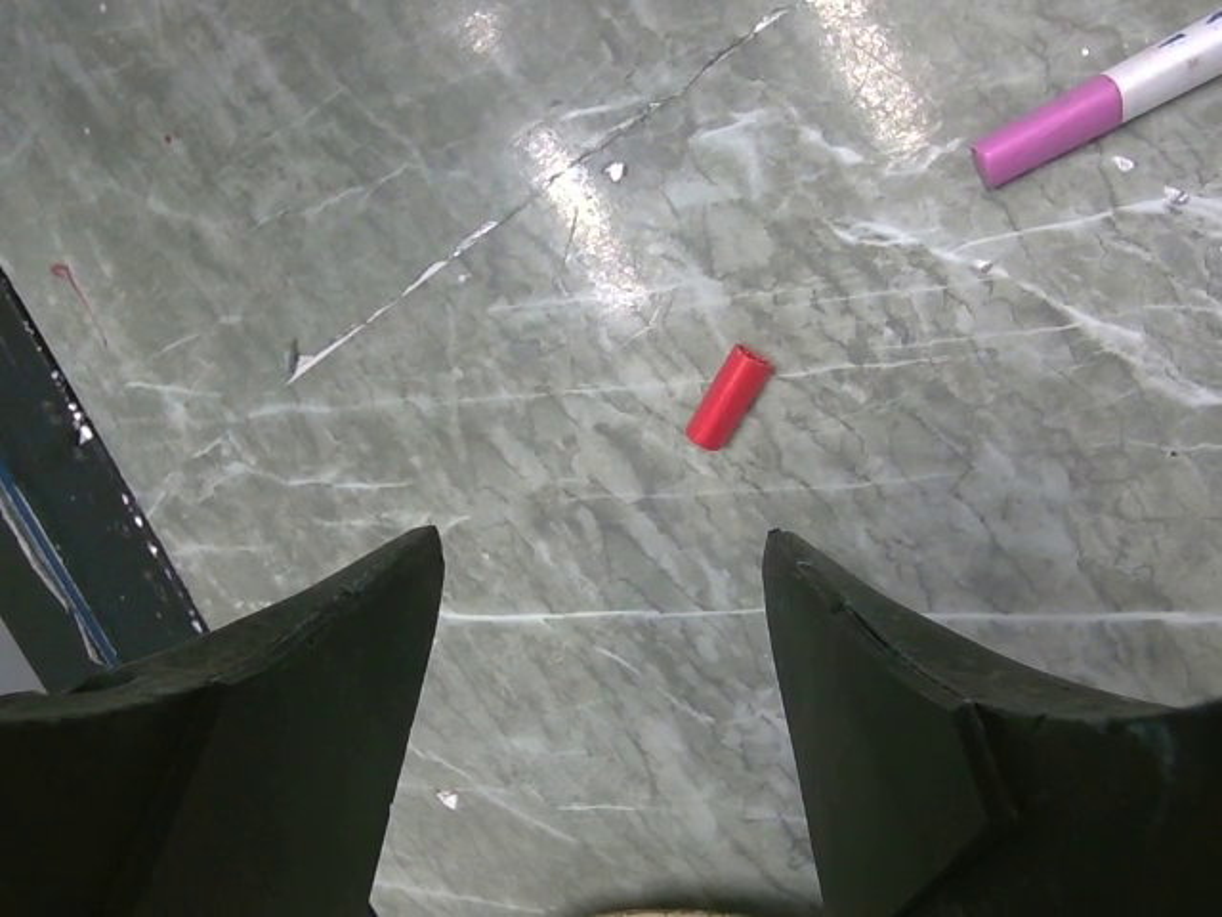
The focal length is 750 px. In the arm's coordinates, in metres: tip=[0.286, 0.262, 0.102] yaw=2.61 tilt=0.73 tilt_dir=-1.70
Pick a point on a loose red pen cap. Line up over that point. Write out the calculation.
Loose red pen cap: at (726, 396)
Going straight down, the gripper lands at: (707, 457)
Gap right in the picture ≈ 0.008 m
Gap up in the picture ≈ 0.020 m
Picture right, in the arm's axes = (cos(yaw), sin(yaw)) = (cos(2.61), sin(2.61)) = (-0.862, 0.507)
Picture up, in the arm's axes = (-sin(yaw), cos(yaw)) = (-0.507, -0.862)
Move = gap right * picture right + gap up * picture up = 0.008 * (-0.862, 0.507) + 0.020 * (-0.507, -0.862) = (-0.017, -0.013) m
Goal = tip + move = (0.286, 0.262) + (-0.017, -0.013) = (0.269, 0.249) m
Distance to move = sqrt((-0.017)^2 + (-0.013)^2) = 0.021 m
Lined up before the move (within 0.02 m)? 0.021 >= 0.02, so no
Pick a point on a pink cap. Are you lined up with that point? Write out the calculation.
Pink cap: at (1070, 119)
Going straight down, the gripper lands at: (707, 457)
Gap right in the picture ≈ 0.087 m
Gap up in the picture ≈ 0.089 m
Picture right, in the arm's axes = (cos(yaw), sin(yaw)) = (cos(2.61), sin(2.61)) = (-0.862, 0.507)
Picture up, in the arm's axes = (-sin(yaw), cos(yaw)) = (-0.507, -0.862)
Move = gap right * picture right + gap up * picture up = 0.087 * (-0.862, 0.507) + 0.089 * (-0.507, -0.862) = (-0.120, -0.033) m
Goal = tip + move = (0.286, 0.262) + (-0.120, -0.033) = (0.166, 0.229) m
Distance to move = sqrt((-0.120)^2 + (-0.033)^2) = 0.124 m
Lined up (within 0.02 m)? 0.124 >= 0.02, so no
